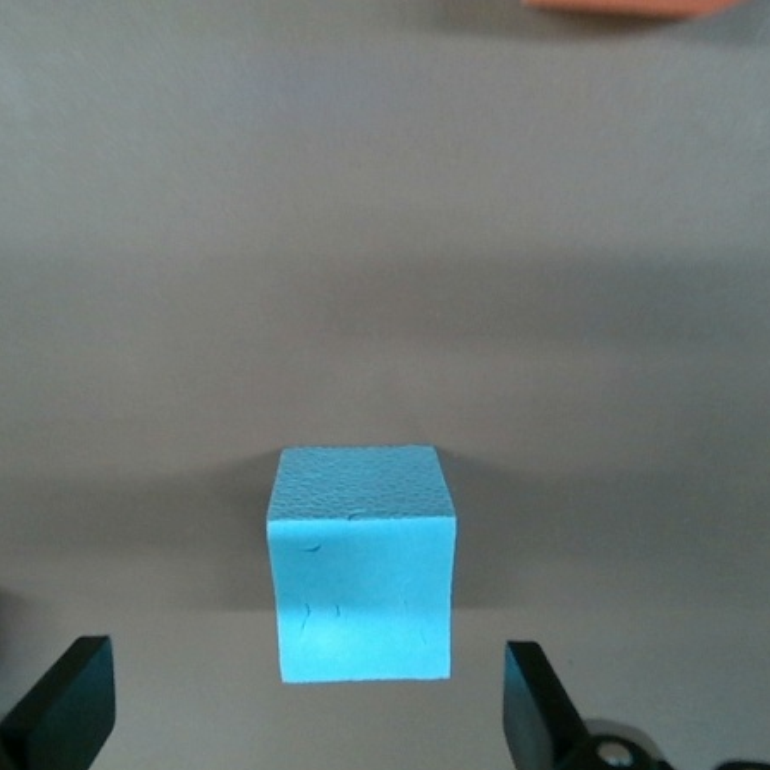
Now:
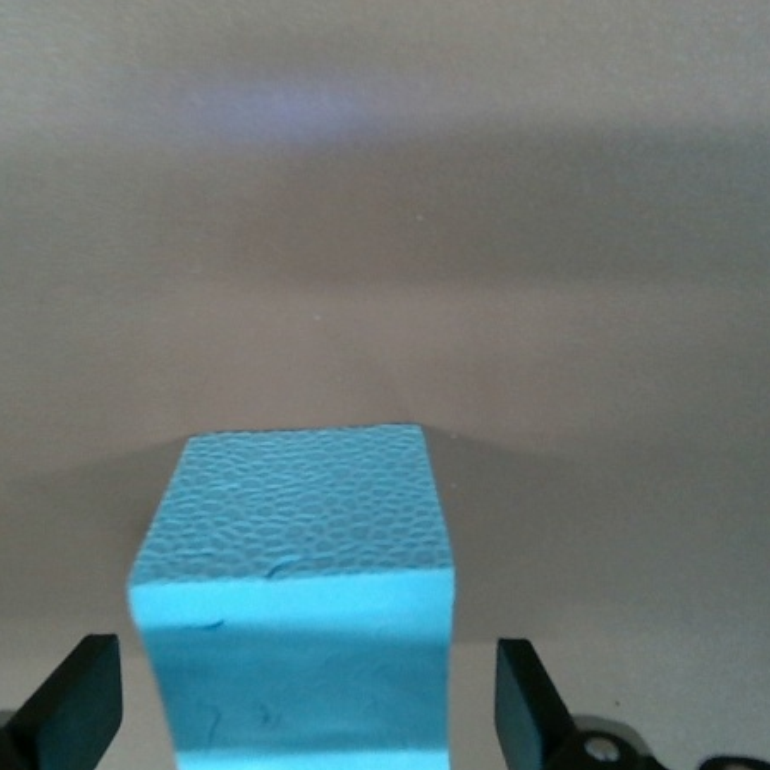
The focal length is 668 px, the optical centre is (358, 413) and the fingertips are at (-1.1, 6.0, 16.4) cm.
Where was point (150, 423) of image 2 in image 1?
[257, 439]
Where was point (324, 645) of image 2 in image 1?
[377, 565]
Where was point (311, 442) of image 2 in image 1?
[364, 454]
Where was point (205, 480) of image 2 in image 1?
[299, 472]
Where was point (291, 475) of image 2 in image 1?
[353, 471]
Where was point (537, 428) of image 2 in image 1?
[511, 451]
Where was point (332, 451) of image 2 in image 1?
[377, 459]
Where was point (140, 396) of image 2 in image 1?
[253, 420]
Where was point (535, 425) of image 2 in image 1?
[509, 449]
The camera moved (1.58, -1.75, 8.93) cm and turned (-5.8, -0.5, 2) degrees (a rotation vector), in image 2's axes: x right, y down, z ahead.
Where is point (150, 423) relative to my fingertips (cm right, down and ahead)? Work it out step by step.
In image 1: (257, 439)
Lens distortion: small
Corrected for the turn = (257, 439) rotated by (5.8, 0.5, -2) degrees = (263, 375)
Shift in x = 263 − 150 = 113 px
Pixels from centre = 263 − 358 = -95 px
Depth = (focal length × move right − pixels from centre × move ahead) ÷ shift = (668 × 1.58 − (-95) × 8.93) ÷ 113 = (1055.44 − (-848.35)) ÷ 113 = 1903.79 ÷ 113 = 16.8 cm
Right of the camera = (x − centre x) × depth ÷ focal length = (150 − 358) × 16.8 ÷ 668 = -5.2 cm
Down from the camera = (y − centre y) × depth ÷ focal length = (423 − 413) × 16.8 ÷ 668 = 0.3 cm
Offset = (right, down, depth) − fingertips = (-5.2, 0.3, 16.8) − (-1.1, 6.0, 16.4) = (-4.1, -5.7, 0.4) cm
Between the fingers? no
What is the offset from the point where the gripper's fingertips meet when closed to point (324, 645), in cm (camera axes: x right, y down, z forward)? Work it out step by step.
In image 1: (377, 565)
Lens distortion: small
Corrected for the turn = (377, 565) rotated by (5.8, 0.5, -2) degrees = (386, 494)
Shift in y = 494 − 645 = -151 px
Pixels from centre = 494 − 413 = 81 px
Depth = (focal length × move down − pixels from centre × move ahead) ÷ shift = (668 × (-1.75) − 81 × 8.93) ÷ (-151) = (-1169 − 723.33) ÷ (-151) = -1892.33 ÷ (-151) = 12.5 cm
Right of the camera = (x − centre x) × depth ÷ focal length = (324 − 358) × 12.5 ÷ 668 = -0.6 cm
Down from the camera = (y − centre y) × depth ÷ focal length = (645 − 413) × 12.5 ÷ 668 = 4.3 cm
Offset = (right, down, depth) − fingertips = (-0.6, 4.3, 12.5) − (-1.1, 6.0, 16.4) = (0.5, -1.7, -3.9) cm
Between the fingers? no
